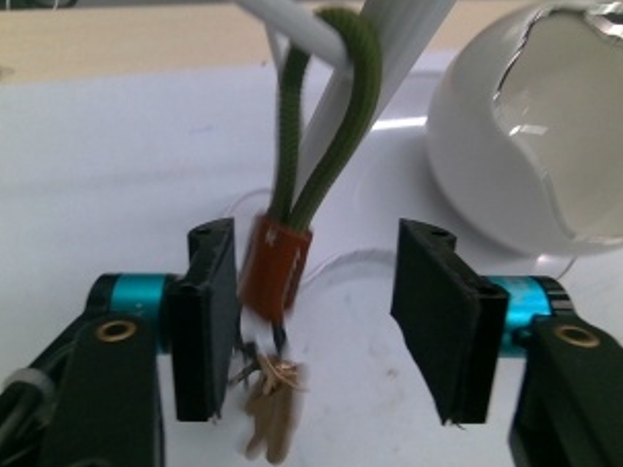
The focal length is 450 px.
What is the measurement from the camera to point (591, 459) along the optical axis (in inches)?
2.18

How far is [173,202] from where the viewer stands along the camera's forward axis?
0.236 m

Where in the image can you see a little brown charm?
(276,414)

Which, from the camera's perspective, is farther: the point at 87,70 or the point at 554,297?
the point at 87,70

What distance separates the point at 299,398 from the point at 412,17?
171 millimetres

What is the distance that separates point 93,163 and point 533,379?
0.227 m

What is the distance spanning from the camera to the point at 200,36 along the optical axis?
0.317 m

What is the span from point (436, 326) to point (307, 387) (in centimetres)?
14.2

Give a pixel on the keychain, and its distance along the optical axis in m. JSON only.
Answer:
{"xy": [278, 270], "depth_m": 0.145}

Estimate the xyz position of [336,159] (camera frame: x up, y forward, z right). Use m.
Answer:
(0.022, 0.131, 0.007)

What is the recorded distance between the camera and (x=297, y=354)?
222mm

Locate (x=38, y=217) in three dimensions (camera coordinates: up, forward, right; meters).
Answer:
(0.008, 0.209, -0.135)

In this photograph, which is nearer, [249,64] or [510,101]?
[510,101]

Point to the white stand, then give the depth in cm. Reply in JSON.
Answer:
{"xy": [397, 50], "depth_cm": 11.6}

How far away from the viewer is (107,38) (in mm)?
292

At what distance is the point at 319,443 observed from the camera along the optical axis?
208 millimetres

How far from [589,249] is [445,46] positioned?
0.219 metres

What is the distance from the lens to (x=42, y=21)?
0.923ft

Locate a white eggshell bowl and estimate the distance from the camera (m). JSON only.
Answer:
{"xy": [558, 122], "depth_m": 0.288}

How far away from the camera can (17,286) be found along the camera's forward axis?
0.634ft

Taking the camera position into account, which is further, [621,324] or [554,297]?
[621,324]
